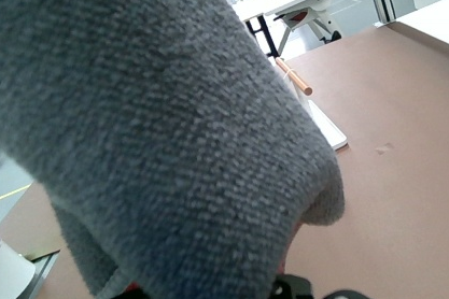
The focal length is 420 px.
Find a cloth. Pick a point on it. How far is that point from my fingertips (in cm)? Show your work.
Where the fingertips would meet: at (258, 258), depth ≈ 16.4 cm
Cloth: at (123, 84), depth ≈ 9.0 cm
Ahead = object depth − fingertip depth = 9.0 − 16.4 = -7.4 cm
Right of the fingertips ≈ -2.4 cm
Down from the fingertips ≈ -6.5 cm
Straight-line distance = √(ahead² + right² + down²) = √((-7.4)² + (-2.4)² + (-6.5)²) = 10.1 cm
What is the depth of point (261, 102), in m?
0.110
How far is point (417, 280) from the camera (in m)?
0.445
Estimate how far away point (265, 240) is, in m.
0.100
